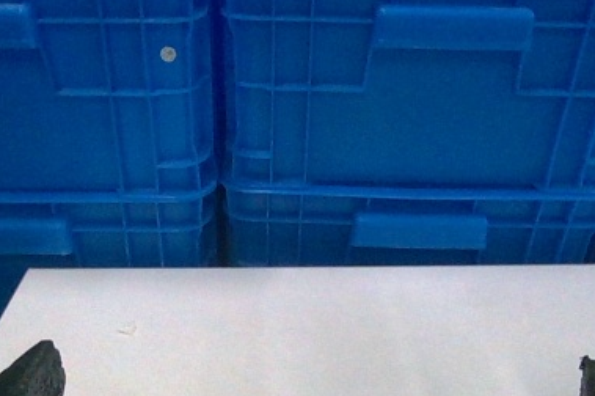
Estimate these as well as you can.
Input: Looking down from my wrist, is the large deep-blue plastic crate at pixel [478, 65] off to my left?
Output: No.
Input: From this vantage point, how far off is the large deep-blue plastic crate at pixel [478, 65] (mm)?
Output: ~449 millimetres.
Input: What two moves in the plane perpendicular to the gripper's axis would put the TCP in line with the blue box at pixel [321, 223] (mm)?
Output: Right: 29 millimetres, then down: 193 millimetres.
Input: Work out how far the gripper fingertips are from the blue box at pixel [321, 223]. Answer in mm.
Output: ~415 millimetres.
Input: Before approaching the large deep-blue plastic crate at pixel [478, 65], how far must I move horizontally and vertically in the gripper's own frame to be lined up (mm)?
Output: Right: 136 millimetres, then down: 63 millimetres.
